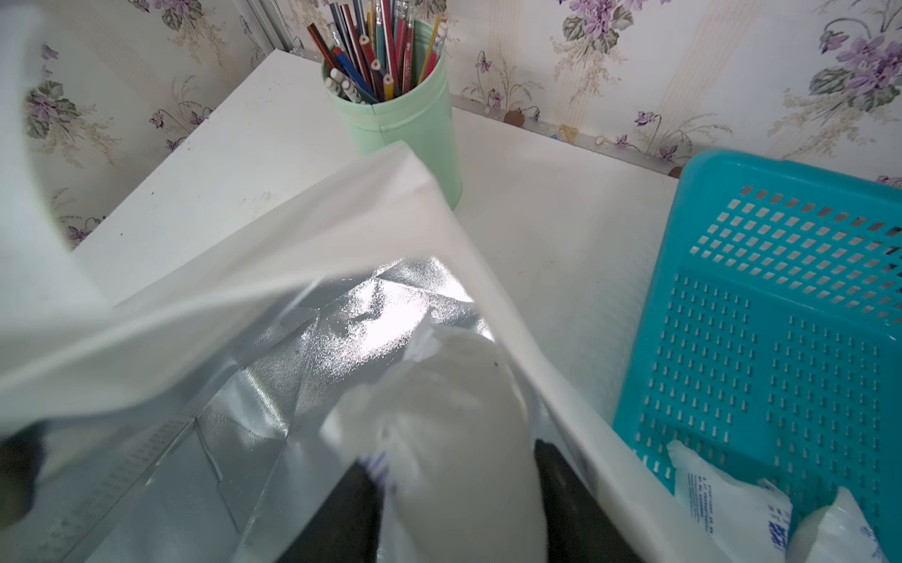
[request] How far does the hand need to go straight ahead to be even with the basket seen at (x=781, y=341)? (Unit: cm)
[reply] 17.4 cm
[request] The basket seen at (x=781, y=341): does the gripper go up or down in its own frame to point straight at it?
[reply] down
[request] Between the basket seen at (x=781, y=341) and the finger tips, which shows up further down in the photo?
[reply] the finger tips
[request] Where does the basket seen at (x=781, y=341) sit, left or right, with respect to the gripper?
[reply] right
